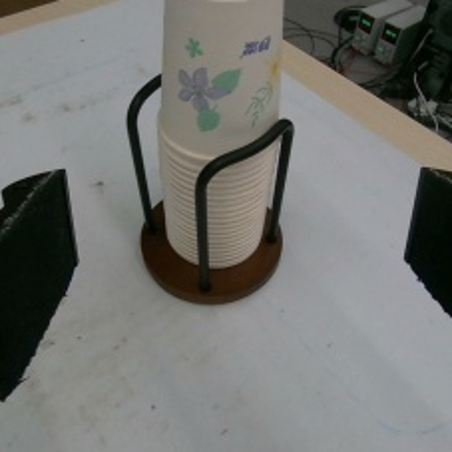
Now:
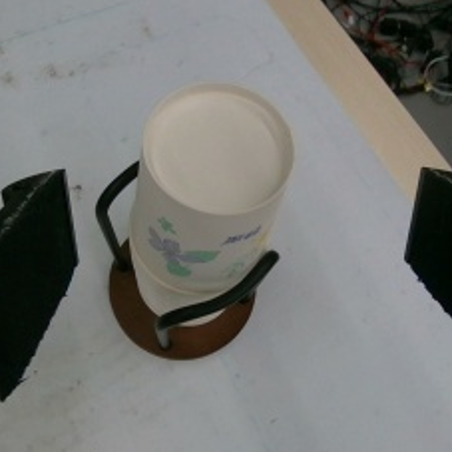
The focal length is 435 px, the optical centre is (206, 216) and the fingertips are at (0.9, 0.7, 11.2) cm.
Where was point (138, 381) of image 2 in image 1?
[184, 329]
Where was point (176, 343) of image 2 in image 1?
[214, 286]
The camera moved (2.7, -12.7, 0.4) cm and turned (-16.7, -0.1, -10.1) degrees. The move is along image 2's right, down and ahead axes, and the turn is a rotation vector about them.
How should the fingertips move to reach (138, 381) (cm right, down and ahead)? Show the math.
Same point in image 1: (184, 329)
Lens distortion: small
Corrected for the turn = (184, 329) rotated by (16.7, 0.1, 10.1) degrees = (178, 195)
Shift in y = 195 − 381 = -186 px
Pixels from centre = 195 − 216 = -21 px
Depth = (focal length × move down − pixels from centre × move ahead) / shift = (435 × (-12.7) − (-21) × 0.4) / (-186) = (-5524.5 − (-8.4)) / (-186) = -5516.1 / (-186) = 29.7 cm
Right of the camera = (x − centre x) × depth / focal length = (138 − 206) × 29.7 / 435 = -4.6 cm
Down from the camera = (y − centre y) × depth / focal length = (381 − 216) × 29.7 / 435 = 11.3 cm
Offset = (right, down, depth) − fingertips = (-4.6, 11.3, 29.7) − (0.9, 0.7, 11.2) = (-5.5, 10.6, 18.5) cm
Is that point where the fingertips would close? no
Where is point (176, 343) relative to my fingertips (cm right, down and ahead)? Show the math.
Same point in image 1: (214, 286)
Lens distortion: small
Corrected for the turn = (214, 286) rotated by (16.7, 0.1, 10.1) degrees = (214, 159)
Shift in y = 159 − 343 = -184 px
Pixels from centre = 159 − 216 = -57 px
Depth = (focal length × move down − pixels from centre × move ahead) / shift = (435 × (-12.7) − (-57) × 0.4) / (-184) = (-5524.5 − (-22.8)) / (-184) = -5501.7 / (-184) = 29.9 cm
Right of the camera = (x − centre x) × depth / focal length = (176 − 206) × 29.9 / 435 = -2.1 cm
Down from the camera = (y − centre y) × depth / focal length = (343 − 216) × 29.9 / 435 = 8.7 cm
Offset = (right, down, depth) − fingertips = (-2.1, 8.7, 29.9) − (0.9, 0.7, 11.2) = (-3.0, 8.0, 18.7) cm
Is that point where the fingertips would close? no
